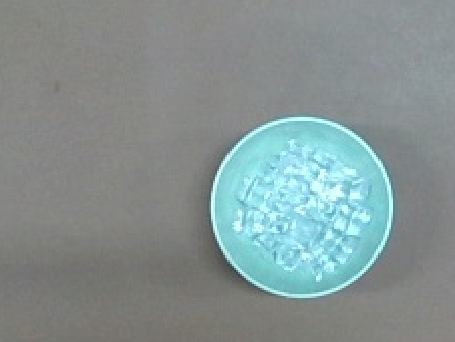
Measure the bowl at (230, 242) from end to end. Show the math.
True size ≈ 13.7 cm
Opposite edges: (210, 208), (393, 208)
Size in pixels = 393 - 210 = 183 px
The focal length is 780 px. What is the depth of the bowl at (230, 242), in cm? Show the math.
Depth = focal length * true size / size in pixels = 780 * 13.7 / 183 = 58.4 cm
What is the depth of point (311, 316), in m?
0.645
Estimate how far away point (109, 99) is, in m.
0.620
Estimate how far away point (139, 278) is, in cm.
64.3
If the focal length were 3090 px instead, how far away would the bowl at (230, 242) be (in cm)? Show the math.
Depth = focal length * true size / size in pixels = 3090 * 13.7 / 183 = 231.3 cm
